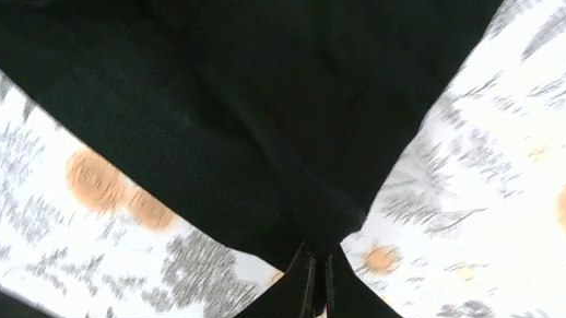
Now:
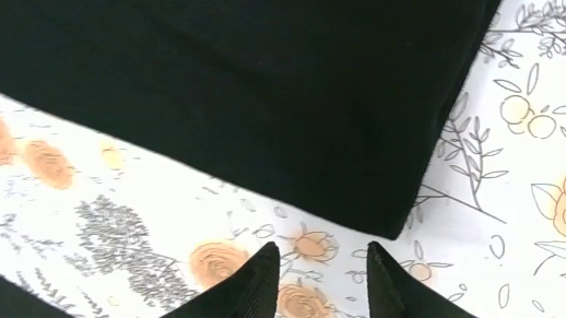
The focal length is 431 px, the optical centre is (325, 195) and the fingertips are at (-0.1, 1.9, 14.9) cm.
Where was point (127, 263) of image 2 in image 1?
[207, 293]
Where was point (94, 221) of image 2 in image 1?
[183, 256]
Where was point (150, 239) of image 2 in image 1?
[236, 267]
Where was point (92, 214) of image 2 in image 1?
[183, 250]
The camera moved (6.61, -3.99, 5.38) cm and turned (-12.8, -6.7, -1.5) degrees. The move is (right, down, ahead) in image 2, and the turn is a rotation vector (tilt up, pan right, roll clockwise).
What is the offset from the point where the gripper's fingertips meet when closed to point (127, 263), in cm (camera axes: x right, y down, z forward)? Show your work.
In image 1: (207, 293)
Lens distortion: small
Without the rotation = (207, 293) rotated by (12.8, 6.7, 1.5) degrees = (261, 192)
Shift in x = 261 - 127 = 134 px
Pixels from centre = 261 - 325 = -64 px
Depth = (focal length · move right - pixels from centre · move ahead) / shift = (431 · 6.61 - (-64) · 5.38) / 134 = (2848.91 - (-344.32)) / 134 = 3193.23 / 134 = 23.8 cm
Right of the camera ≈ -11.1 cm
Down from the camera ≈ 3.8 cm
Offset = (right, down, depth) - fingertips = (-11.1, 3.8, 23.8) - (-0.1, 1.9, 14.9) = (-11.0, 1.9, 8.9) cm
Between the fingers? no
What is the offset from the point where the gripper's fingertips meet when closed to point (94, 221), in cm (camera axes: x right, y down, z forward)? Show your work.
In image 1: (183, 256)
Lens distortion: small
Without the rotation = (183, 256) rotated by (12.8, 6.7, 1.5) degrees = (238, 156)
Shift in x = 238 - 94 = 144 px
Pixels from centre = 238 - 325 = -87 px
Depth = (focal length · move right - pixels from centre · move ahead) / shift = (431 · 6.61 - (-87) · 5.38) / 144 = (2848.91 - (-468.06)) / 144 = 3316.97 / 144 = 23.0 cm
Right of the camera = (x - centre x) · depth / focal length = (94 - 325) · 23.0 / 431 = -12.3 cm
Down from the camera = (y - centre y) · depth / focal length = (221 - 195) · 23.0 / 431 = 1.4 cm
Offset = (right, down, depth) - fingertips = (-12.3, 1.4, 23.0) - (-0.1, 1.9, 14.9) = (-12.2, -0.5, 8.1) cm
Between the fingers? no
